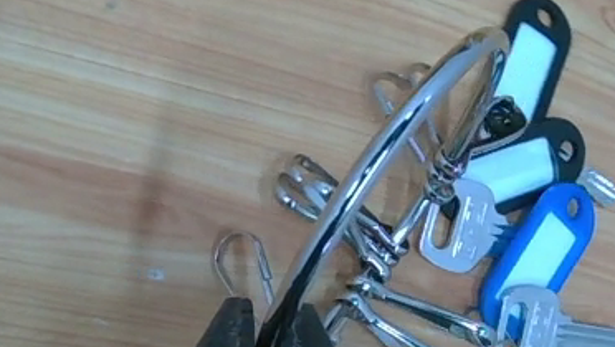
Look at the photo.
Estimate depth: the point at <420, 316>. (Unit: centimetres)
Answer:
18.7
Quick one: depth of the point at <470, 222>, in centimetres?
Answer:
19.4
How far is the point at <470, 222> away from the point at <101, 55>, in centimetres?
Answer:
10.4
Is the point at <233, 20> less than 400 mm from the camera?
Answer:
yes
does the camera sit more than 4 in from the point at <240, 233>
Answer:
yes
